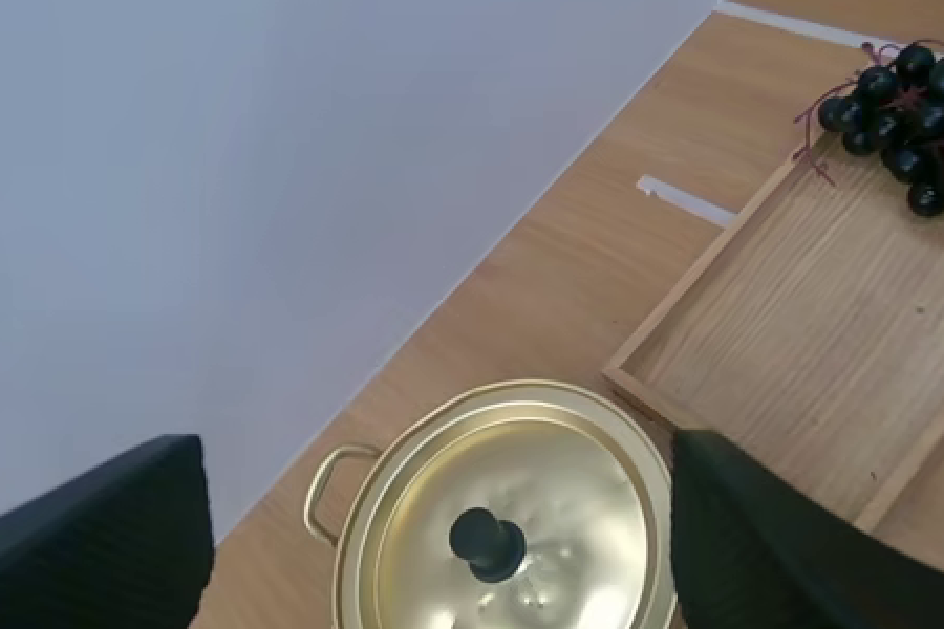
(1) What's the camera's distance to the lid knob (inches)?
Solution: Roughly 13.5 in.
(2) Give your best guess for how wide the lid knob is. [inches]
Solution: Roughly 0.9 in.
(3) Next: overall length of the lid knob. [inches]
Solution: Roughly 1.3 in.
